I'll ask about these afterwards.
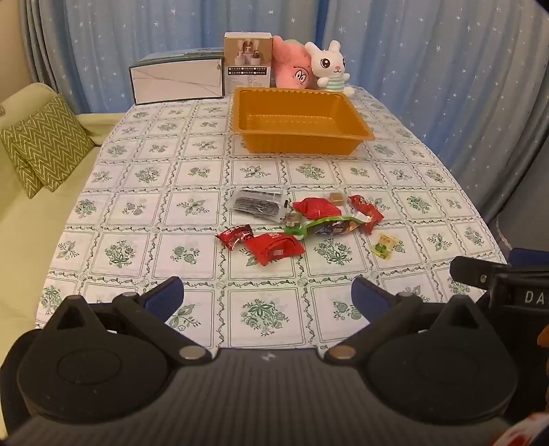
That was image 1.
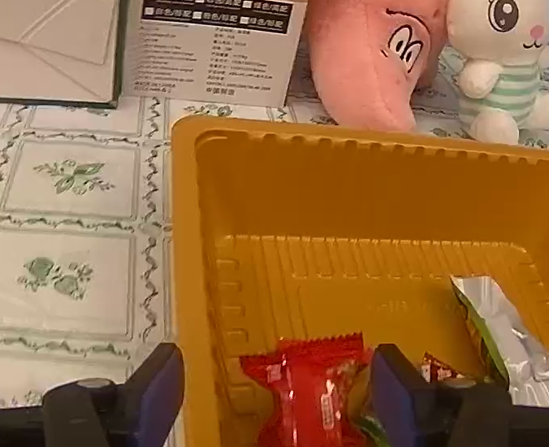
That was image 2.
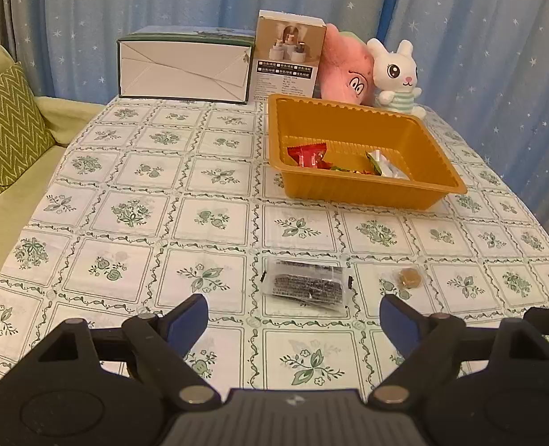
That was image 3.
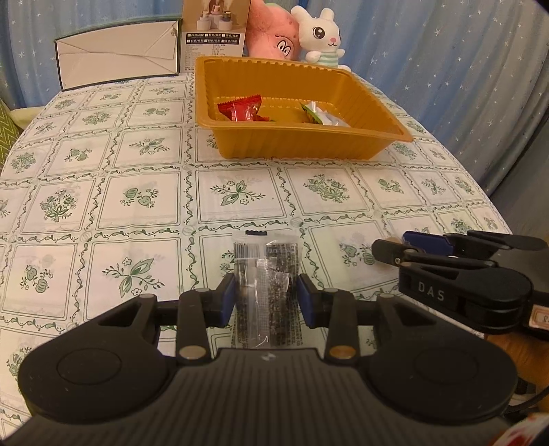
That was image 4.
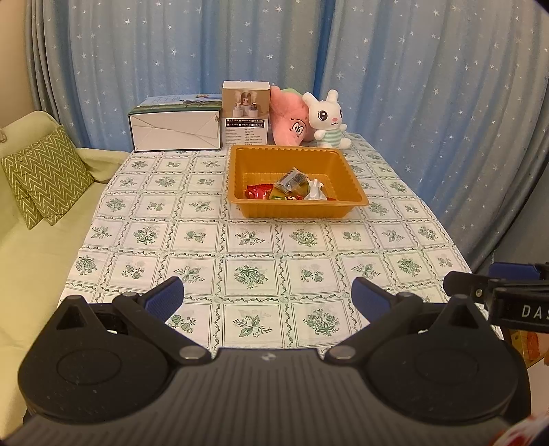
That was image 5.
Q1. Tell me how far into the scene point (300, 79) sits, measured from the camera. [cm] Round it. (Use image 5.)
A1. Maybe 79 cm.

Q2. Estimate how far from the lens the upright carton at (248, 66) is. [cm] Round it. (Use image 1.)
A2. Approximately 62 cm.

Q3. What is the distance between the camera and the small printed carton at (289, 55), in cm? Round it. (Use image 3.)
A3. 59 cm from the camera.

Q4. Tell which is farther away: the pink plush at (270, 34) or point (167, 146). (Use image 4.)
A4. Looks like the pink plush at (270, 34).

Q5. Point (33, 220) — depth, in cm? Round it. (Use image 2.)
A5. Estimated at 33 cm.

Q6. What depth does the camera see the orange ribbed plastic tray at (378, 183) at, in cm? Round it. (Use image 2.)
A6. 35 cm from the camera.

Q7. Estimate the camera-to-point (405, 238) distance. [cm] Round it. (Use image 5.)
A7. I'd say 49 cm.

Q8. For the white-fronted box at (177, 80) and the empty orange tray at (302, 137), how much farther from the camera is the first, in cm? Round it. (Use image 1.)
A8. Roughly 17 cm.

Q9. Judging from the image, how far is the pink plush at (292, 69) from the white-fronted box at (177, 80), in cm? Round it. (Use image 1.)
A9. Somewhere around 33 cm.

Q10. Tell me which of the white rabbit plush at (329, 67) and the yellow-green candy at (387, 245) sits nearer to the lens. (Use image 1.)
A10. The yellow-green candy is nearer.

